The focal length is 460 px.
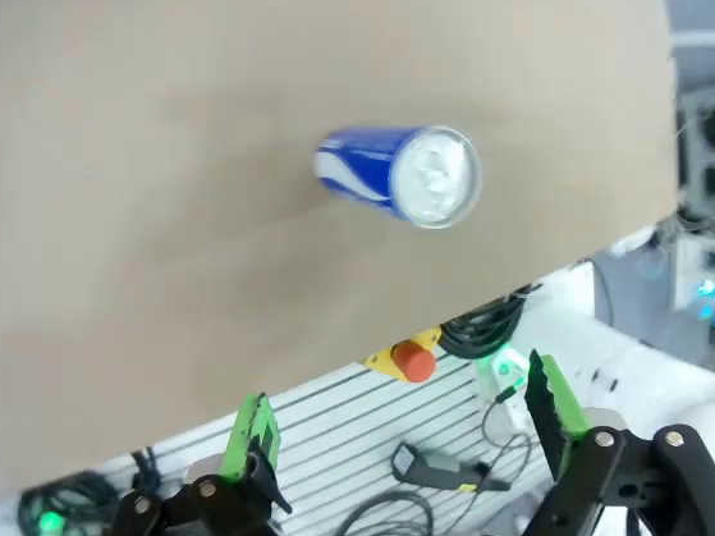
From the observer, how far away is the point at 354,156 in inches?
10.23

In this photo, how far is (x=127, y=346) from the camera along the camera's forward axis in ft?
1.024

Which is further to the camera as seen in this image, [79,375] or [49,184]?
[79,375]

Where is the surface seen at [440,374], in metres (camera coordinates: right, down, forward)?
(0.110, 0.142, 0.600)

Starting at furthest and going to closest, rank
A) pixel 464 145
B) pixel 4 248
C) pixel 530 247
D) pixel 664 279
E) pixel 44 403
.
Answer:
pixel 664 279 → pixel 530 247 → pixel 44 403 → pixel 4 248 → pixel 464 145

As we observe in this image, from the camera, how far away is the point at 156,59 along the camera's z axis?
270mm

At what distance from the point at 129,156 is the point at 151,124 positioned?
0.026 meters

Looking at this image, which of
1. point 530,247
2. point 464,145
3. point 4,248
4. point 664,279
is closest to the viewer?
point 464,145

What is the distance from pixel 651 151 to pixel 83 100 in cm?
58.9

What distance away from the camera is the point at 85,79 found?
255 mm

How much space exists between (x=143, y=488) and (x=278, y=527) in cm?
20.1

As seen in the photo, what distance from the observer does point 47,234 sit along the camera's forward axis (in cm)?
27.1

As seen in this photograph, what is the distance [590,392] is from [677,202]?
29.3 centimetres

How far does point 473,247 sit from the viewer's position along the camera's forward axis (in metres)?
0.406

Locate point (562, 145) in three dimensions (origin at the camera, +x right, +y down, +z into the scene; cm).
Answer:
(20.3, -12.2, 41.9)

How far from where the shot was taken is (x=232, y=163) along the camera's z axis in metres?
0.310

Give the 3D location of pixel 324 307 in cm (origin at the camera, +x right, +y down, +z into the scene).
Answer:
(-2.6, 3.1, 36.5)

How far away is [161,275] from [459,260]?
24.9 cm

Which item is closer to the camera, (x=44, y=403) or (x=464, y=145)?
(x=464, y=145)

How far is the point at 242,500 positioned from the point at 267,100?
0.279 meters

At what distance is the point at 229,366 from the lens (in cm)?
34.7

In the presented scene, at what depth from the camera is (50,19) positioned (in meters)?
0.232

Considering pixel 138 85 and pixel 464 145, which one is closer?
pixel 464 145
